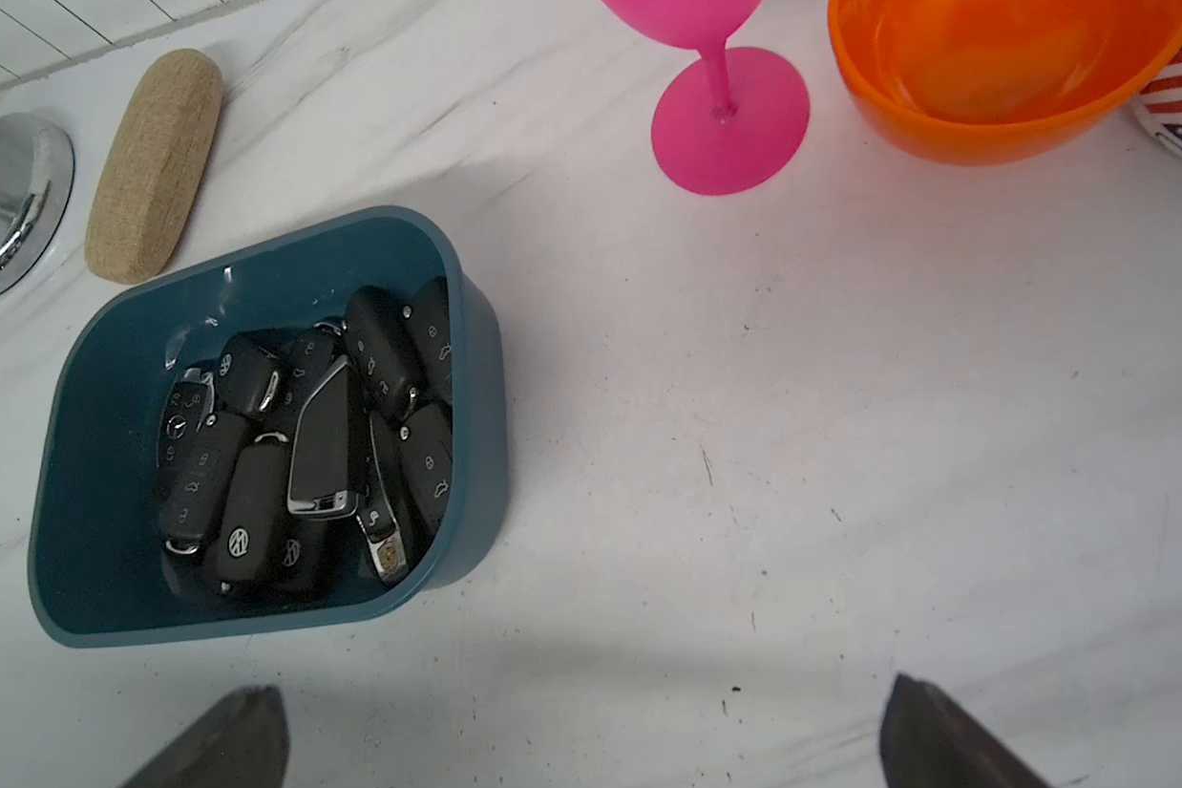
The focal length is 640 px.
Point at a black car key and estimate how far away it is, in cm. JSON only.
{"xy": [376, 340], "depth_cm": 31.9}
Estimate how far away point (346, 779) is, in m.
0.291
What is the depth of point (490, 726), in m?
0.275
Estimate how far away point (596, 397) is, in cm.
30.0
